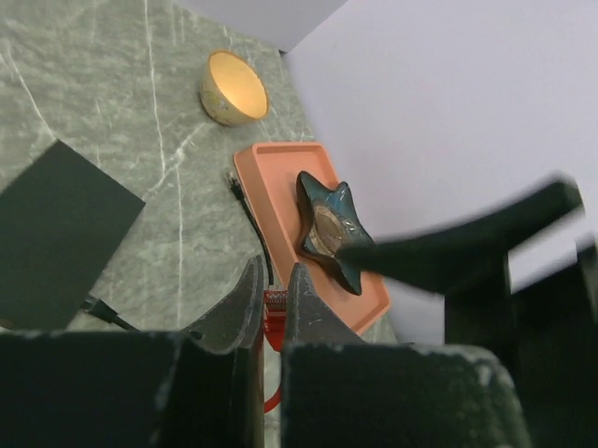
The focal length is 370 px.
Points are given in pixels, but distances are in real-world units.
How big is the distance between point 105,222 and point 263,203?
234 millimetres

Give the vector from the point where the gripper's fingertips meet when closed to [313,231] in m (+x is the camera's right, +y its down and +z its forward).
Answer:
(0.030, -0.011, 0.405)

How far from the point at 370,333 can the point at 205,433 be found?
667 mm

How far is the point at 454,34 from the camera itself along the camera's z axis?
2.127ft

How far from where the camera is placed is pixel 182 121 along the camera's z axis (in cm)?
50.6

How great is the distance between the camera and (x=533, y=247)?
62.8 cm

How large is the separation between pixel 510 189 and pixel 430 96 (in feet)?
0.74

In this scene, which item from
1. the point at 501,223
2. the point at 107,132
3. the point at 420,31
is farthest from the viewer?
the point at 420,31

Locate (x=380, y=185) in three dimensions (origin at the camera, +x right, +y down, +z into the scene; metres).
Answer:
(0.174, -0.086, 0.765)

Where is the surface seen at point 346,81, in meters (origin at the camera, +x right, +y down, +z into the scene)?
(0.103, -0.308, 0.775)

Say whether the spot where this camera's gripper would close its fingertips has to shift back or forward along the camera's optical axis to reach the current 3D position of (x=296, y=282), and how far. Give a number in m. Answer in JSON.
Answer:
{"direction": "back", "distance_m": 0.033}

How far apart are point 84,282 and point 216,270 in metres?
0.17

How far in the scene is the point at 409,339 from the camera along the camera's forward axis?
780 millimetres

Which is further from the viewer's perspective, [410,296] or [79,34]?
[410,296]

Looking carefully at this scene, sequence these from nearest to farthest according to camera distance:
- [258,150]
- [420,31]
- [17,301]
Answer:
1. [17,301]
2. [258,150]
3. [420,31]

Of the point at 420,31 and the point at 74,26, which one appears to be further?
the point at 420,31

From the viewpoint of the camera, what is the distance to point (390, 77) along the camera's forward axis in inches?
28.43

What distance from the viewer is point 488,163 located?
650mm

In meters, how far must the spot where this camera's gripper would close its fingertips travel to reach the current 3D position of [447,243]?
0.09

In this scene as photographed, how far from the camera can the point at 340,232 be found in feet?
2.01

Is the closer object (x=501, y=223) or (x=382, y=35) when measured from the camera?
(x=501, y=223)

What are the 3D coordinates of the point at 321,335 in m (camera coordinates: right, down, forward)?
(0.005, 0.023, 0.077)

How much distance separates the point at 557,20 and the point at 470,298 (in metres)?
0.60

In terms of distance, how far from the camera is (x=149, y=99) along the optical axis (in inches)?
18.69

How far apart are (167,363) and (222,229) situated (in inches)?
18.38

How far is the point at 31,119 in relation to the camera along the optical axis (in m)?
0.35

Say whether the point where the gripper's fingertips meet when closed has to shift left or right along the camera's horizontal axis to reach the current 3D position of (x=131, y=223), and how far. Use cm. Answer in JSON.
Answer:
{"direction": "left", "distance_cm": 16.1}
